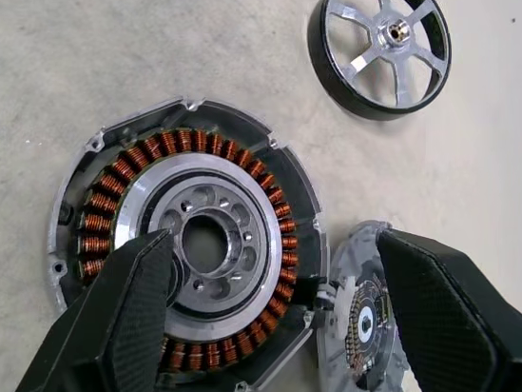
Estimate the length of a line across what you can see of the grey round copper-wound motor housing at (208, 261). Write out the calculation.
True size ≈ 8.9 cm
Edge pixels: (84, 146), (300, 346)
Size in pixels = √((300 - 84)² + (346 - 146)²) = 294 px
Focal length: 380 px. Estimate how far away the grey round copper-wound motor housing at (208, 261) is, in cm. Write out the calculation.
Distance = focal length · true size / size in pixels = 380 · 8.9 / 294 = 11.5 cm
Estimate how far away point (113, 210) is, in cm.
10.5
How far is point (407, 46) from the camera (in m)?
0.193
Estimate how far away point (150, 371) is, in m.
0.078
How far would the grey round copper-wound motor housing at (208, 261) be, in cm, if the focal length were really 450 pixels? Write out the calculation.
Distance = focal length · true size / size in pixels = 450 · 8.9 / 294 = 13.6 cm
